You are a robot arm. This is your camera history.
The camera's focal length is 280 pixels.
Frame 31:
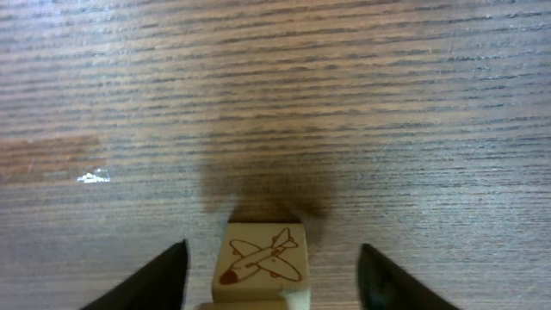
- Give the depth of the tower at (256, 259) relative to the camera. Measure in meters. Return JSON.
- {"answer_m": 0.091}
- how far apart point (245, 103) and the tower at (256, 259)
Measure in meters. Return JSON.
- {"answer_m": 0.050}
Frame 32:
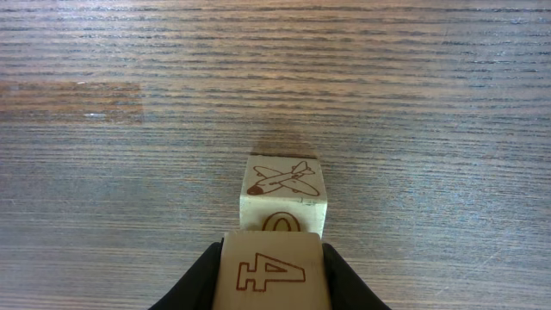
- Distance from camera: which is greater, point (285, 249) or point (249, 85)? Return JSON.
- {"answer": "point (249, 85)"}
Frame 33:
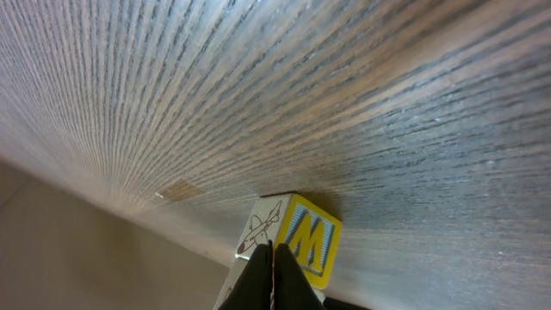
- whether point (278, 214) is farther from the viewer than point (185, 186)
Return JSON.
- {"answer": false}
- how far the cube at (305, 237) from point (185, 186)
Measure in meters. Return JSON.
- {"answer_m": 0.095}
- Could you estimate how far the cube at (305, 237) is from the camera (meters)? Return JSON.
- {"answer_m": 0.112}
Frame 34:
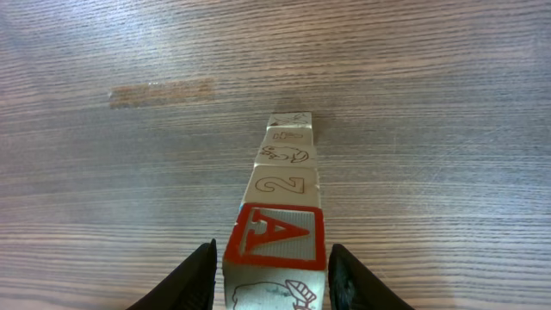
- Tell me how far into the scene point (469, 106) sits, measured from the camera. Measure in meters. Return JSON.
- {"answer_m": 0.196}
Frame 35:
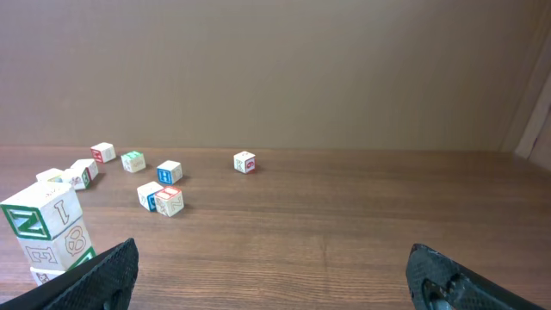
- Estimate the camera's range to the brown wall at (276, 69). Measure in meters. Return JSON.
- {"answer_m": 0.569}
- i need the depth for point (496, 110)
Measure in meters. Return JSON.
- {"answer_m": 0.593}
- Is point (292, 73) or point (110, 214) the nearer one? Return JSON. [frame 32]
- {"answer": "point (292, 73)"}
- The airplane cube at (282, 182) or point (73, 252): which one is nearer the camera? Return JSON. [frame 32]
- {"answer": "airplane cube at (282, 182)"}
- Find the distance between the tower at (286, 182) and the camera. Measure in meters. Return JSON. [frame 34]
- {"answer_m": 0.117}
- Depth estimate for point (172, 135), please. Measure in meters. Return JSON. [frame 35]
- {"answer_m": 0.641}
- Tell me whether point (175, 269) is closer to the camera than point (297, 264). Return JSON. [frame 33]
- {"answer": false}
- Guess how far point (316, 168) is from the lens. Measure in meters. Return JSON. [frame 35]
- {"answer_m": 0.551}
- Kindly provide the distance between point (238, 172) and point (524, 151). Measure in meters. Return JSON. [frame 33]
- {"answer_m": 0.093}
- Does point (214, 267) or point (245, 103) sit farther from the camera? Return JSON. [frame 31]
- {"answer": "point (214, 267)"}
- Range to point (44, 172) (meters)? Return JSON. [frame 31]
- {"answer_m": 0.101}
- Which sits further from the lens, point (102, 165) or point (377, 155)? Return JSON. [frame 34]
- {"answer": "point (102, 165)"}
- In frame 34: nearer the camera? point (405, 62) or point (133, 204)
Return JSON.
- {"answer": "point (405, 62)"}
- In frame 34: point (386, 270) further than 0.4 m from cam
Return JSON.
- {"answer": false}
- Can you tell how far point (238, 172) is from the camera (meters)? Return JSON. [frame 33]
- {"answer_m": 0.121}
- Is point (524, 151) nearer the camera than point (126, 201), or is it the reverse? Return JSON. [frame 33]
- {"answer": "point (524, 151)"}
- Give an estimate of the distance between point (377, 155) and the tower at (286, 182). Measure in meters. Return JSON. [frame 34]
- {"answer_m": 0.129}
